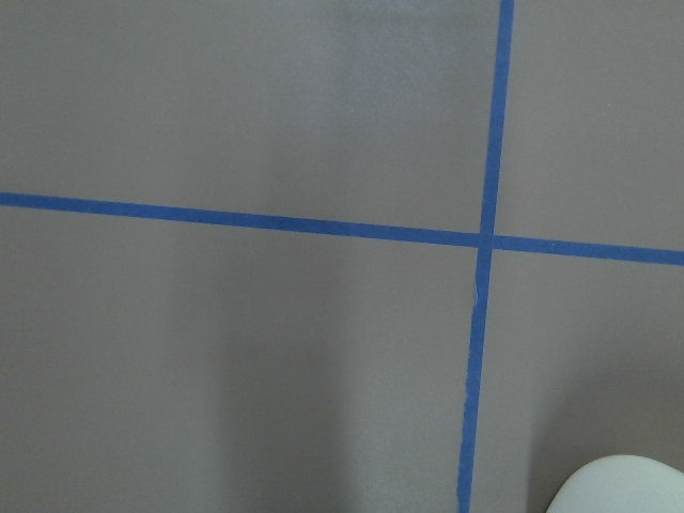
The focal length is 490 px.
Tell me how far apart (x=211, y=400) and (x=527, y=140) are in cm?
29.5

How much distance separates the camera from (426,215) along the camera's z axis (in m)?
0.355

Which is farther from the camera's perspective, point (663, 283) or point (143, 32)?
point (143, 32)

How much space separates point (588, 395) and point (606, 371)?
0.021 m

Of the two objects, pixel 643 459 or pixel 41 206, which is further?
pixel 41 206

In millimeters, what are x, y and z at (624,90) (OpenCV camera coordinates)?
(200, -117, 350)

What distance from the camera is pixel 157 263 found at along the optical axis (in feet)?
1.194

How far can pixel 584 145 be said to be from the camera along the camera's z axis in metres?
0.350

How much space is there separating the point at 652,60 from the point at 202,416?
1.348 ft

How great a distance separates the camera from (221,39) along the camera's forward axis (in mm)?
367

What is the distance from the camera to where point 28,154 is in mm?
372

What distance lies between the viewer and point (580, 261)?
348 mm

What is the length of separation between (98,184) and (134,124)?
0.052 metres

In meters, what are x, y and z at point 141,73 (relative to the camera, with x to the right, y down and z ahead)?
(-0.151, -0.136, 0.369)

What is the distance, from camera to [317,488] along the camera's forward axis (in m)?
0.353

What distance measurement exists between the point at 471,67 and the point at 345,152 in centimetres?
10.9

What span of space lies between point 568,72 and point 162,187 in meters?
0.305

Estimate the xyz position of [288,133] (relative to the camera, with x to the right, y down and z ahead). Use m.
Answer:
(-0.040, -0.089, 0.362)

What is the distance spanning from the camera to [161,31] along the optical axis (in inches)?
14.54

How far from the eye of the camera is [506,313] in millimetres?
350
